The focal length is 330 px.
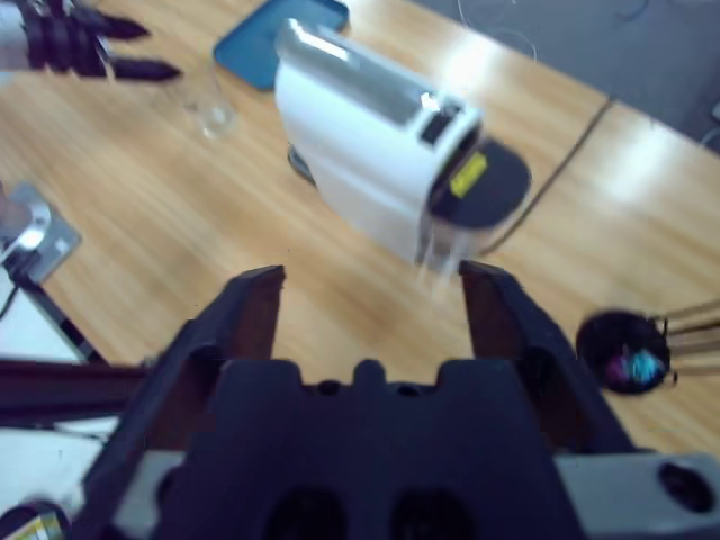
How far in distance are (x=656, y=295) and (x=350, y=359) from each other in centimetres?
41.6

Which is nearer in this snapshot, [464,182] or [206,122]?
[464,182]

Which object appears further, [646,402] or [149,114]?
[149,114]

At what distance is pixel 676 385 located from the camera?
0.407m

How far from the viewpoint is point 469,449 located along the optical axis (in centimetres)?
4.7

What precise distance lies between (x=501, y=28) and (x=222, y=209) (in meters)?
1.680

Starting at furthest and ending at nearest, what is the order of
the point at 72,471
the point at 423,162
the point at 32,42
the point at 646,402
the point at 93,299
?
the point at 93,299
the point at 72,471
the point at 646,402
the point at 32,42
the point at 423,162

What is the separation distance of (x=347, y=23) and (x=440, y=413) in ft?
2.472

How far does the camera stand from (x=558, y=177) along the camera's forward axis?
0.496 meters

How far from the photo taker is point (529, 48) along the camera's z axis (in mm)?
1475

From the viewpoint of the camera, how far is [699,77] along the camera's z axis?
1.369 meters

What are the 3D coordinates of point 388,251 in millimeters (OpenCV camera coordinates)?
(29, -49, 485)

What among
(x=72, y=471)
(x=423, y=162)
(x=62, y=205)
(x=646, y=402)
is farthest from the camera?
(x=62, y=205)

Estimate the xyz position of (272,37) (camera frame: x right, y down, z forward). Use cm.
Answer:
(-17.9, -46.0, 61.6)

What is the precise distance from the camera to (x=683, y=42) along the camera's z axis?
1426 mm

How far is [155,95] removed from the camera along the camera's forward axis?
1.983 feet

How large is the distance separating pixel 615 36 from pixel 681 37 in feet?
1.027

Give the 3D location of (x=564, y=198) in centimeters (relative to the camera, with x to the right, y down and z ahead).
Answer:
(28.4, -12.7, 48.6)

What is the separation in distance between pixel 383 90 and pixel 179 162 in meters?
0.425

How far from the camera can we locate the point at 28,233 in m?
0.510

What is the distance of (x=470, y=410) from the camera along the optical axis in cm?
5.3

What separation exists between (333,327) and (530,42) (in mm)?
1725

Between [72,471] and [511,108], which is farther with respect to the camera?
[511,108]
